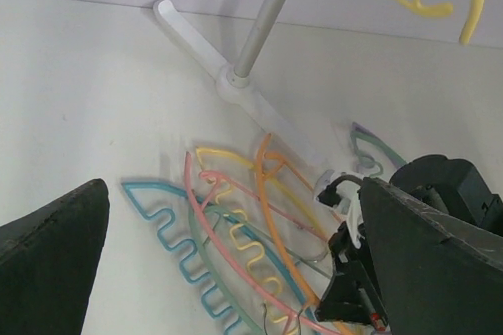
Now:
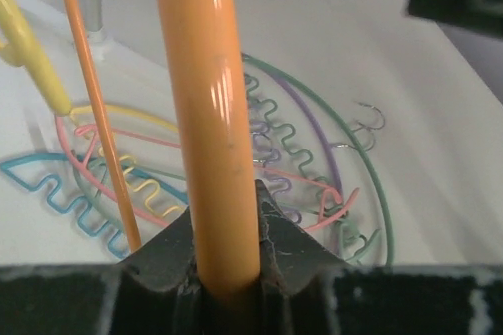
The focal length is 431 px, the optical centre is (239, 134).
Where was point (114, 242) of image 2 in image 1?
[208, 295]
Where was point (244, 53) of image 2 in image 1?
[370, 132]
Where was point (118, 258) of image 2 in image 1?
[207, 313]
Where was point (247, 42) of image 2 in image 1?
[378, 122]
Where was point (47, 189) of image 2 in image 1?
[159, 221]
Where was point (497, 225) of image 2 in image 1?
out of view
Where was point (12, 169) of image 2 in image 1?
[133, 191]
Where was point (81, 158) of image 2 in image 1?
[199, 200]
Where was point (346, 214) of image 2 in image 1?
out of view
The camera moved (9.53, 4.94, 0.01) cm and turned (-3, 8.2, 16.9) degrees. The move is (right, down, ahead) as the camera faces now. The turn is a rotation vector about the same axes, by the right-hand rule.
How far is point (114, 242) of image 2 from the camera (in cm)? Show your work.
Match in image 1: (208, 295)
Lens distortion: small
Without the rotation = (208, 295) rotated by (3, -8.2, -16.9) degrees = (192, 283)
Shift in x = 192 - 114 = 78 px
Pixels from centre = 192 - 239 = -47 px
Depth = (focal length × move right - pixels from centre × move ahead) / shift = (431 × 9.53 - (-47) × 0.01) / 78 = (4107.43 - (-0.47)) / 78 = 4107.9 / 78 = 52.7 cm
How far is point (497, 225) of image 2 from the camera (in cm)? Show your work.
Match in image 1: out of view, so can't triangulate
Depth by eye ≈ 66.7 cm
